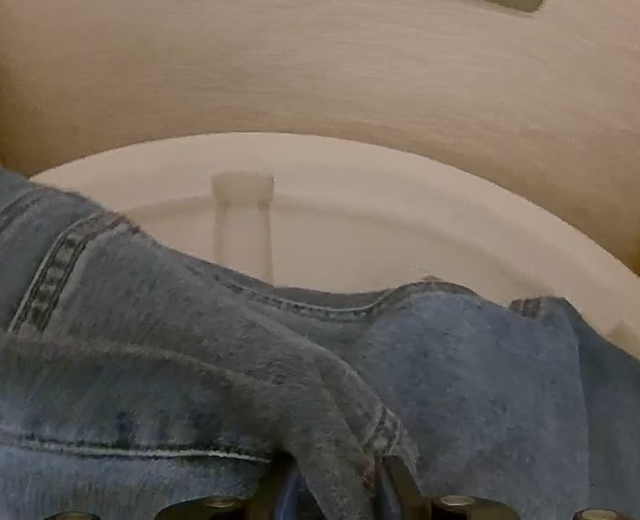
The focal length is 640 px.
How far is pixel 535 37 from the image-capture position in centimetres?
39.2

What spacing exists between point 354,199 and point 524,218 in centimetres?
7.8

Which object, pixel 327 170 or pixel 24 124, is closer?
pixel 327 170

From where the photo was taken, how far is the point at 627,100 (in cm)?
40.7

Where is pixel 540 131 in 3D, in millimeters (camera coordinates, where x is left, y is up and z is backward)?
(-158, 94, -442)

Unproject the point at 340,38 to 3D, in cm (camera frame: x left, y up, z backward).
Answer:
(-1.3, 15.0, -42.3)

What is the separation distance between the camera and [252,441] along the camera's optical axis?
0.118 meters

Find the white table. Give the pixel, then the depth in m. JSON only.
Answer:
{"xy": [419, 210], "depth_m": 0.286}

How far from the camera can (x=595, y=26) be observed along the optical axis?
1.228 ft

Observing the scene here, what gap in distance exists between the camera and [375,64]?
17.03 inches

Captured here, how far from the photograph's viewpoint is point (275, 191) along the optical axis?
0.291m

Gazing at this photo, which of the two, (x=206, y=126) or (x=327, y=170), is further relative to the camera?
(x=206, y=126)

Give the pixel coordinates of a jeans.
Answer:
[156, 376]

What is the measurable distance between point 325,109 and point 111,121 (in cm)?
17.9

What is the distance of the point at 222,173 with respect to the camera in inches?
11.59

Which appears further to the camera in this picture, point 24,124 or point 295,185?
point 24,124

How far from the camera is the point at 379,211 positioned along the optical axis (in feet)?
0.937

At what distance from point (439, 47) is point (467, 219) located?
180 millimetres

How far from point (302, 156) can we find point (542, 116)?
21.9 cm
